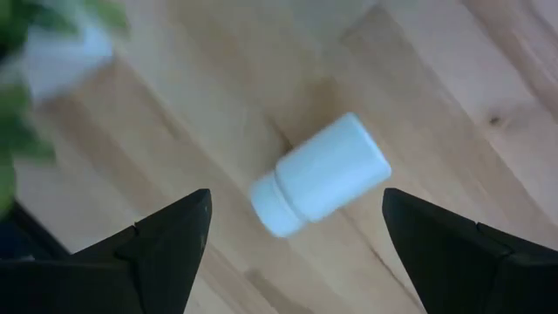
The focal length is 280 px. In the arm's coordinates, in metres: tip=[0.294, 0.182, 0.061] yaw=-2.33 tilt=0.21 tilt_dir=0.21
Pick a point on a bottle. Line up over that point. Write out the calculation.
Bottle: pixel (336, 166)
Spot straight below the gripper: (309, 177)
Offset right in the picture ≈ 0.013 m
Offset up in the picture ≈ 0.007 m
Picture right, in the arm's axes = (cos(yaw), sin(yaw)) = (cos(-2.33), sin(-2.33)) = (-0.688, -0.725)
Picture up, in the arm's axes = (-sin(yaw), cos(yaw)) = (0.725, -0.688)
Move = offset right × picture right + offset up × picture up = 0.013 × (-0.688, -0.725) + 0.007 × (0.725, -0.688) = (-0.004, -0.014) m
New position = tip + move = (0.294, 0.182) + (-0.004, -0.014) = (0.290, 0.168) m
Length of the move = √((-0.004)² + (-0.014)²) = 0.015 m
Lined up before moving (within 0.02 m)? 0.015 < 0.02, so yes
